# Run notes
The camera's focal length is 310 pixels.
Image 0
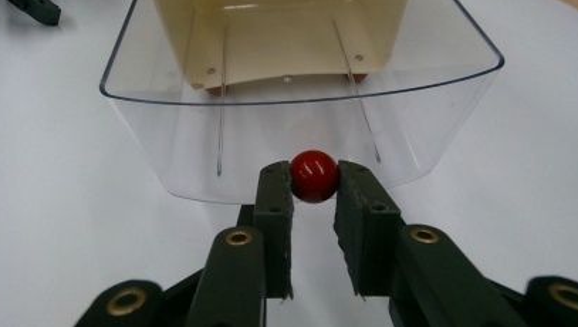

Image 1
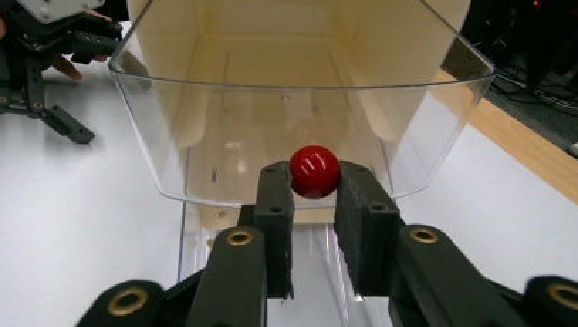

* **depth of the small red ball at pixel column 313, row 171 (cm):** 9.7
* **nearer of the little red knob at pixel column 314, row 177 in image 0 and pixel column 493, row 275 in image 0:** little red knob at pixel column 314, row 177 in image 0
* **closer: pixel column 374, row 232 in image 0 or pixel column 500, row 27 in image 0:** pixel column 374, row 232 in image 0
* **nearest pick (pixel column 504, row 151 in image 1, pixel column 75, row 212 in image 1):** pixel column 75, row 212 in image 1
